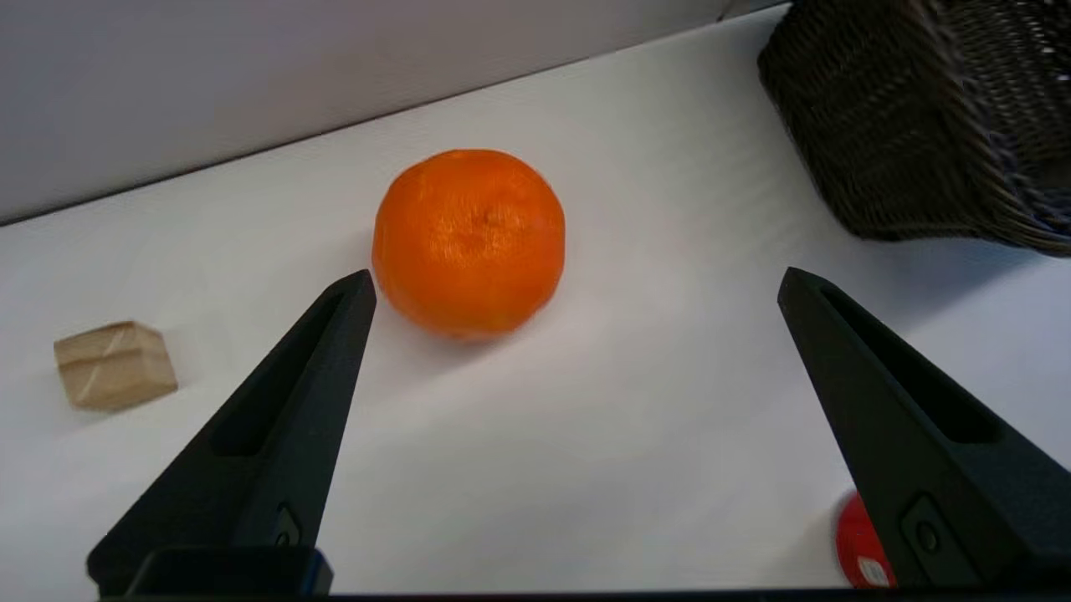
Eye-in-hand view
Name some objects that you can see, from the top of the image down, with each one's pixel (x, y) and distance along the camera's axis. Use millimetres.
dark brown wicker basket: [910, 119]; 235 mm
orange fruit: [468, 244]; 186 mm
small wooden block: [122, 364]; 190 mm
red round object: [863, 562]; 241 mm

